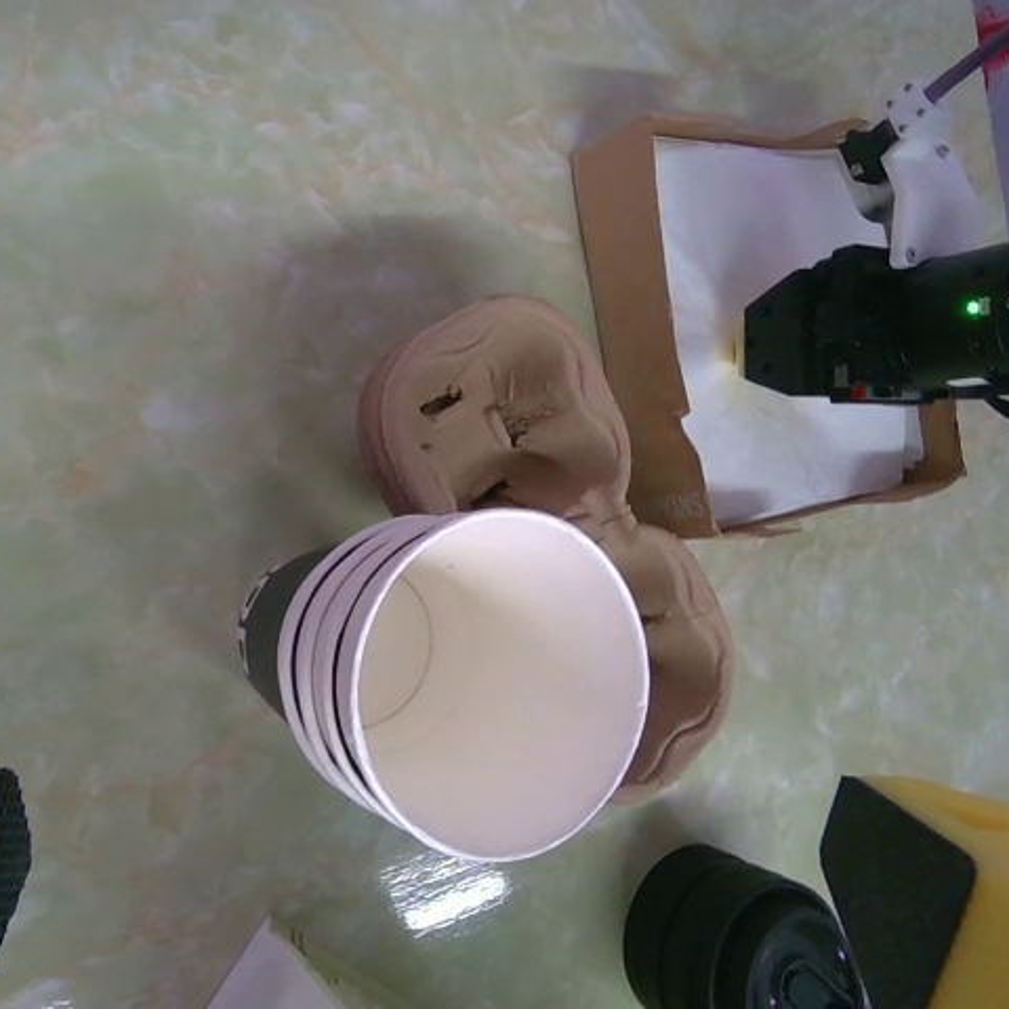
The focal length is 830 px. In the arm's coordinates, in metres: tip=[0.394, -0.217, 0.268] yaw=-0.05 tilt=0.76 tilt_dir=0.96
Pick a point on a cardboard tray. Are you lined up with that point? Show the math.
Cardboard tray: pixel (623, 316)
Spot straight below the gripper: (131, 643)
Error right in the picture ≈ 0.219 m
Error up in the picture ≈ 0.159 m
Picture right, in the arm's axes = (cos(yaw), sin(yaw)) = (cos(-0.05), sin(-0.05)) = (0.999, -0.050)
Picture up, in the arm's axes = (-sin(yaw), cos(yaw)) = (0.050, 0.999)
Move = error right × picture right + error up × picture up = 0.219 × (0.999, -0.050) + 0.159 × (0.050, 0.999) = (0.227, 0.148) m
Goal = tip + move = (0.394, -0.217) + (0.227, 0.148) = (0.621, -0.069) m
Distance to move = √(0.227² + 0.148²) = 0.271 m
Lined up (within 0.02 m)? 0.271 ≥ 0.02, so no
